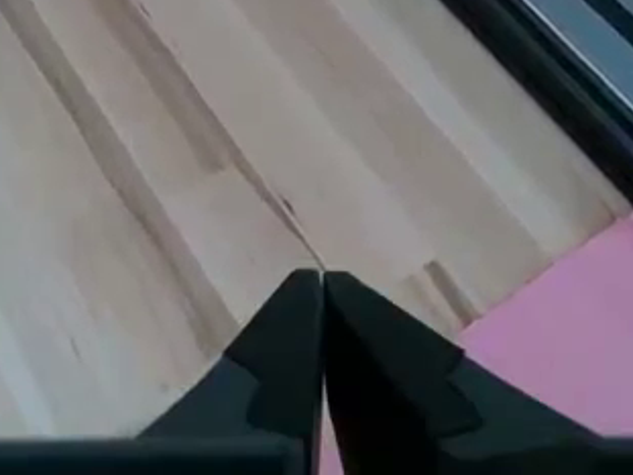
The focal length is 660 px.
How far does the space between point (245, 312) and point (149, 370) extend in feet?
0.142

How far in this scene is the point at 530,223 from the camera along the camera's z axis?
30.4 centimetres

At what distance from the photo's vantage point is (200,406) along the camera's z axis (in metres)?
0.064

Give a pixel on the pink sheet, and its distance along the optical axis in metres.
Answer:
[629,339], 0.290 metres

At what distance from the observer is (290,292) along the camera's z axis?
0.095 m

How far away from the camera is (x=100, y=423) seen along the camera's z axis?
24.2 cm

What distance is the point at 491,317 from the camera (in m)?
0.284

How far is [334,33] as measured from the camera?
12.90 inches

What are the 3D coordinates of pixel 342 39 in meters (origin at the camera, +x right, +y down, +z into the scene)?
(0.013, -0.099, 0.327)

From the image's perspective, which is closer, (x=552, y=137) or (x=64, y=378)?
(x=64, y=378)

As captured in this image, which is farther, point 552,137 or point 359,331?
point 552,137

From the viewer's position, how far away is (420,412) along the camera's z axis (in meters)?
0.064

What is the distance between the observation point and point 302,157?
11.72 inches

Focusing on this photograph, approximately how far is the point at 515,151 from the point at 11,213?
0.229 m

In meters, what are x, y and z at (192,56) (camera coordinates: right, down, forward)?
(-0.060, -0.087, 0.310)

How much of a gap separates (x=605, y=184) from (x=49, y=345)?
0.839 feet

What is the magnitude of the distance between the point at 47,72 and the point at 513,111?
22.3 cm

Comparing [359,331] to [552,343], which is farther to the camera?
[552,343]
